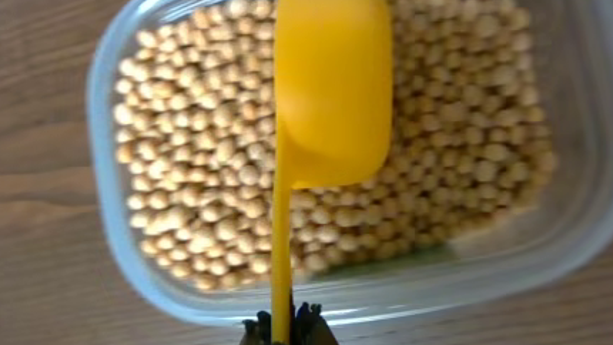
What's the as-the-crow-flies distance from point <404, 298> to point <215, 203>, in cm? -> That's roughly 6.7 cm.
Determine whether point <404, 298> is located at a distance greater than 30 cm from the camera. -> No
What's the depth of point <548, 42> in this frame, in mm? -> About 149 mm.
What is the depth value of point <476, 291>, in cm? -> The camera is 13.2 cm from point <476, 291>.
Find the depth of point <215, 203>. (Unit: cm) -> That's 15.3 cm.
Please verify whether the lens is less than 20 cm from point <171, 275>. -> Yes
